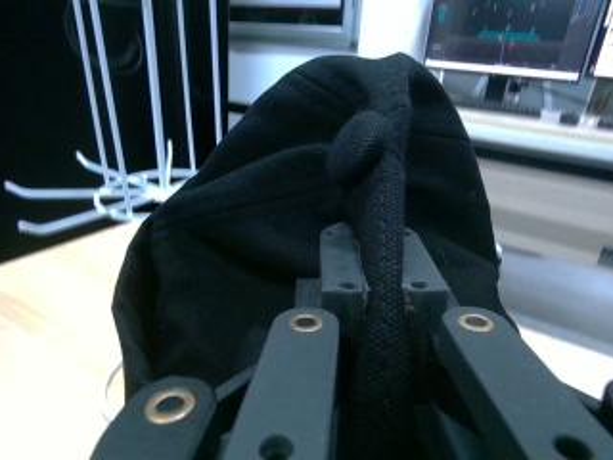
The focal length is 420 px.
depth offset the spot at pixel <499, 39> relative to the spot at pixel <334, 273> ... 145 cm
sensor-to-spot at pixel <548, 77> distance ... 149 cm
farther from camera (the spot at pixel <69, 100> vs the spot at pixel <522, 359>) ... the spot at pixel <69, 100>
viewer distance to the spot at pixel <228, 321> ... 16 cm
viewer distance to the spot at pixel <548, 303> ... 155 cm
